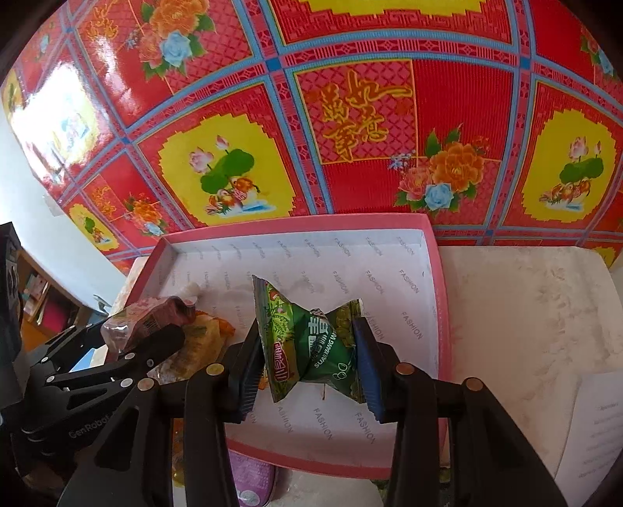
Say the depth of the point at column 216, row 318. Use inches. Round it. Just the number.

7

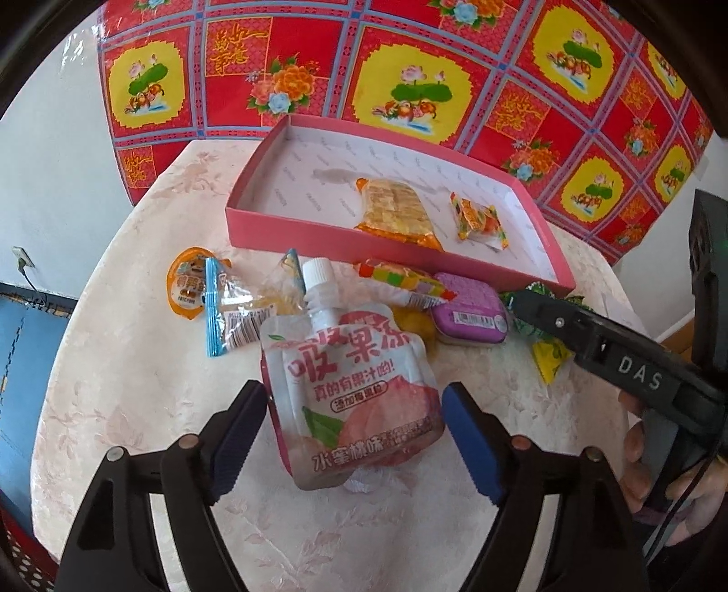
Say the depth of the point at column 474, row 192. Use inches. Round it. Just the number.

11

